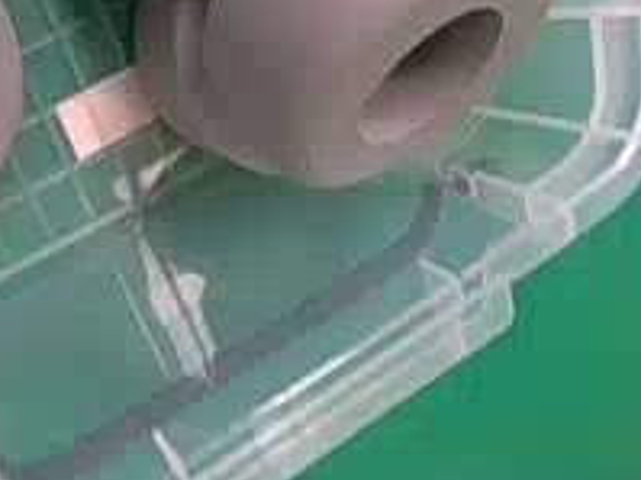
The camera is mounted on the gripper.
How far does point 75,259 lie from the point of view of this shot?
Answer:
Approx. 273 millimeters.
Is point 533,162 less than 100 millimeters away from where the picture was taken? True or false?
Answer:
False.
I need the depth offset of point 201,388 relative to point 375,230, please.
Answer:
Approx. -44 millimeters.
